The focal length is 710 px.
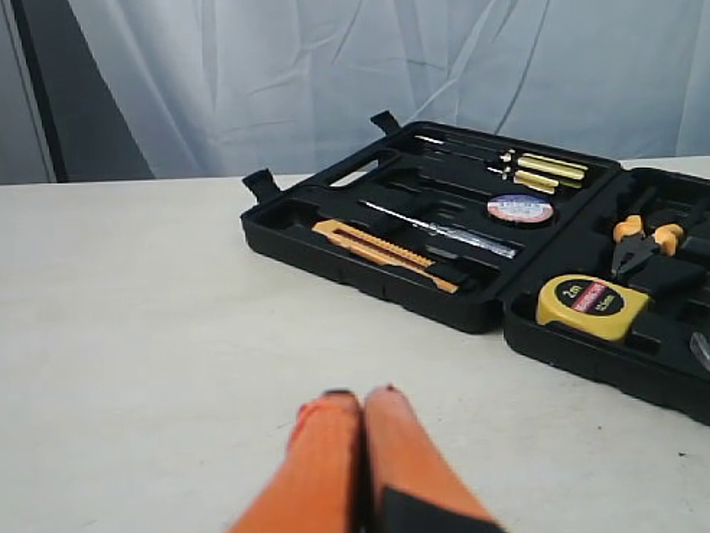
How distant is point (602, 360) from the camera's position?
411mm

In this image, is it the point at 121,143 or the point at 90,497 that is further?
the point at 121,143

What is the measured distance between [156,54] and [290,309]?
373 mm

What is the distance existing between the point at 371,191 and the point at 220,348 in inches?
8.04

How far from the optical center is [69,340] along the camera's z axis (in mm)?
468

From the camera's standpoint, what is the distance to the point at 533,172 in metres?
0.631

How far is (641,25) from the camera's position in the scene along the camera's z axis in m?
0.710

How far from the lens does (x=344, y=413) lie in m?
0.104

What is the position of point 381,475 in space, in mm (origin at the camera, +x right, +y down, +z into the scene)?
(3, 26, 89)

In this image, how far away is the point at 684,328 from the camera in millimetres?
424

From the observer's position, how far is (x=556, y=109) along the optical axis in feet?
2.480

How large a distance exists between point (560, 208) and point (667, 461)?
0.778ft

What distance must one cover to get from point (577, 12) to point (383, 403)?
2.248ft

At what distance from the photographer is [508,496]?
35.4 centimetres

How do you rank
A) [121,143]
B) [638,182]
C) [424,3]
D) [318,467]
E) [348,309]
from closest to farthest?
[318,467], [348,309], [638,182], [424,3], [121,143]

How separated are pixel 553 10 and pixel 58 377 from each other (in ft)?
1.838

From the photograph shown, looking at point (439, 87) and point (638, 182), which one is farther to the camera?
point (439, 87)

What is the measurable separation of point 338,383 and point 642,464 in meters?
0.171

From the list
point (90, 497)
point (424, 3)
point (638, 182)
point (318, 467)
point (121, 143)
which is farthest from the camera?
point (121, 143)

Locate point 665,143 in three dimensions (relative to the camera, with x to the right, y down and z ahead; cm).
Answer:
(33.8, -13.4, 77.8)

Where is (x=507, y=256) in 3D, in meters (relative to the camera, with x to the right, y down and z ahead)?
(0.107, -0.007, 0.499)

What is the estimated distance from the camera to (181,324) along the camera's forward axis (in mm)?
480

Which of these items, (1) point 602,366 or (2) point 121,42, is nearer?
(1) point 602,366
